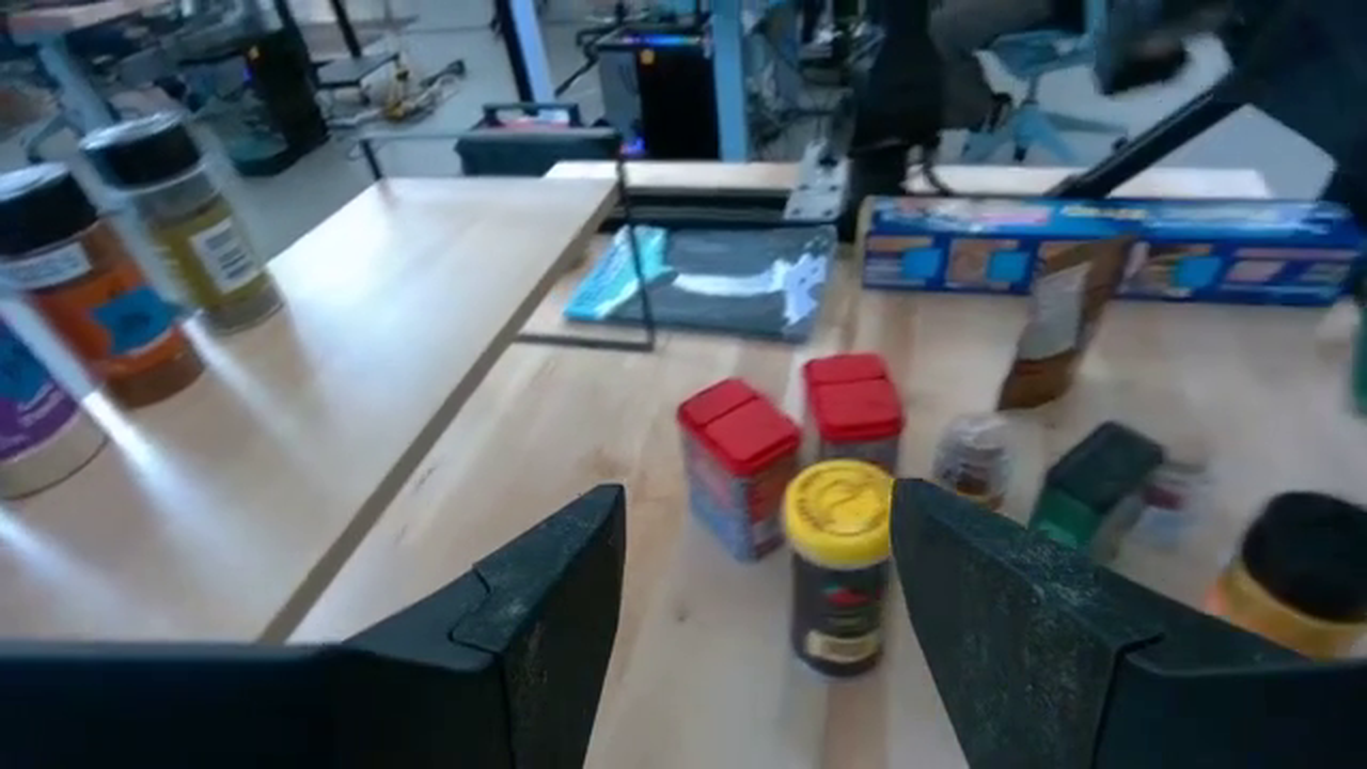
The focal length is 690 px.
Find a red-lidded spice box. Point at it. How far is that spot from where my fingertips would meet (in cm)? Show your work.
Where the fingertips would meet: pixel (752, 511), depth ≈ 11.0 cm
Red-lidded spice box: pixel (742, 436), depth ≈ 36.2 cm
Forward = object depth - fingertip depth = 36.2 - 11.0 = 25.2 cm
Right of the fingertips ≈ 1.8 cm
Down from the fingertips ≈ 0.5 cm
Total distance = sqrt(forward^2 + right^2 + down^2) = sqrt(25.2^2 + 1.8^2 + 0.5^2) = 25.3 cm
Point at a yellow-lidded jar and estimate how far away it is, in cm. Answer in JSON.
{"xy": [838, 498], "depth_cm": 28.9}
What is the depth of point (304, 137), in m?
3.544
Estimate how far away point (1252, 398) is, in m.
0.452
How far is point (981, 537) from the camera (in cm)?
8.1
